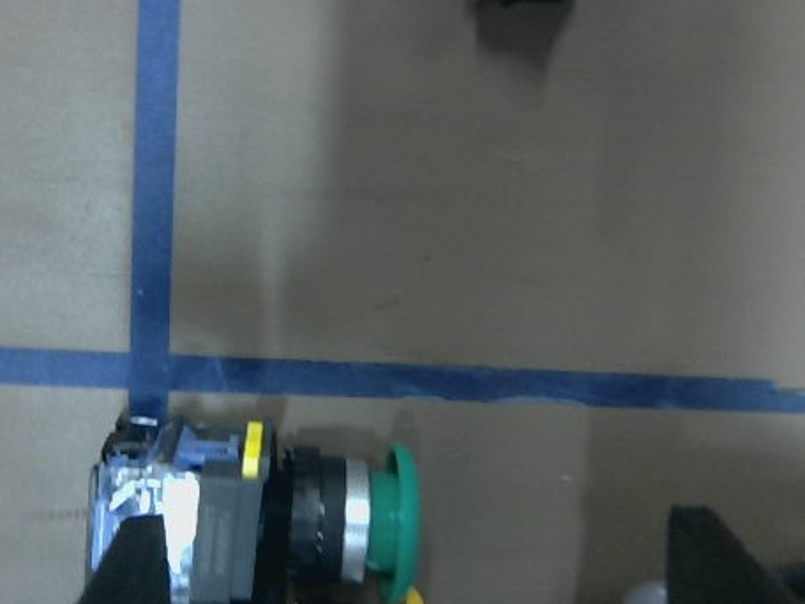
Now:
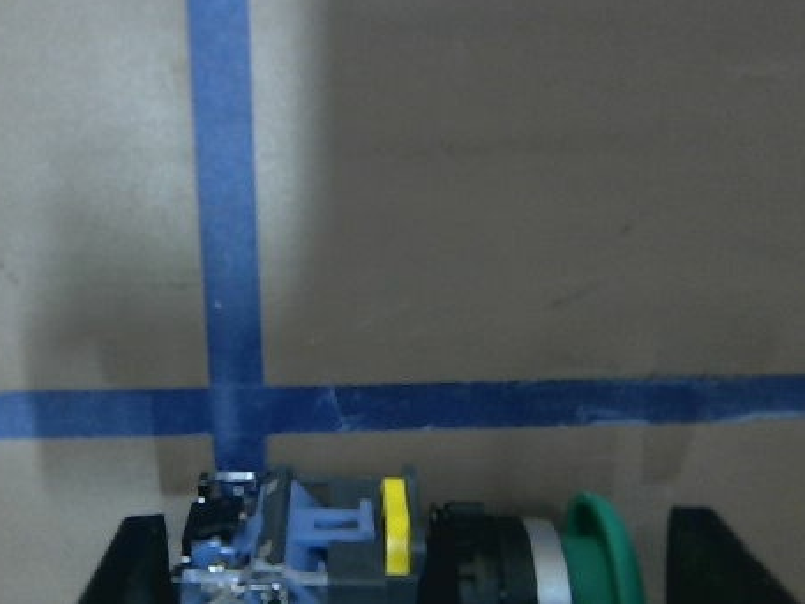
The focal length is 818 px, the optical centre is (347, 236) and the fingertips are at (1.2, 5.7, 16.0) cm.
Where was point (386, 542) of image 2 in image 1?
[244, 459]
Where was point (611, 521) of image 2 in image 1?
[403, 458]
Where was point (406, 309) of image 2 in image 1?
[273, 304]
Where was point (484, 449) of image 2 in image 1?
[326, 411]
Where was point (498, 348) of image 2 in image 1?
[337, 337]
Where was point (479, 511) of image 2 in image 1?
[317, 452]
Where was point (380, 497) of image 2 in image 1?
[244, 433]
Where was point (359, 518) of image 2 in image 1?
[228, 446]
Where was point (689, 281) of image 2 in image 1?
[470, 297]
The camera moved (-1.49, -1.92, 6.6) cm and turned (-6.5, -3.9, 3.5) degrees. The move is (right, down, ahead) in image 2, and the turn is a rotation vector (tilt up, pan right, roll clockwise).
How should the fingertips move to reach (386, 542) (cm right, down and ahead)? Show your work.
Same point in image 1: (244, 459)
Lens distortion: small
Corrected for the turn = (244, 459) rotated by (6.5, 3.9, -3.5) degrees = (313, 365)
Shift in y = 365 - 542 = -177 px
Pixels from centre = 365 - 236 = 129 px
Depth = (focal length * move down - pixels from centre * move ahead) / shift = (818 * (-1.92) - 129 * 6.6) / (-177) = (-1570.56 - 851.4) / (-177) = -2421.96 / (-177) = 13.7 cm
Right of the camera = (x - centre x) * depth / focal length = (386 - 347) * 13.7 / 818 = 0.7 cm
Down from the camera = (y - centre y) * depth / focal length = (542 - 236) * 13.7 / 818 = 5.1 cm
Offset = (right, down, depth) - fingertips = (0.7, 5.1, 13.7) - (1.2, 5.7, 16.0) = (-0.5, -0.6, -2.3) cm
Between the fingers? yes
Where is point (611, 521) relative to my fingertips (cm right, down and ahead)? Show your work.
Same point in image 1: (403, 458)
Lens distortion: small
Corrected for the turn = (403, 458) rotated by (6.5, 3.9, -3.5) degrees = (468, 357)
Shift in y = 357 - 521 = -164 px
Pixels from centre = 357 - 236 = 121 px
Depth = (focal length * move down - pixels from centre * move ahead) / shift = (818 * (-1.92) - 121 * 6.6) / (-164) = (-1570.56 - 798.6) / (-164) = -2369.16 / (-164) = 14.4 cm
Right of the camera = (x - centre x) * depth / focal length = (611 - 347) * 14.4 / 818 = 4.6 cm
Down from the camera = (y - centre y) * depth / focal length = (521 - 236) * 14.4 / 818 = 5.0 cm
Offset = (right, down, depth) - fingertips = (4.6, 5.0, 14.4) - (1.2, 5.7, 16.0) = (3.4, -0.7, -1.6) cm
Between the fingers? maybe
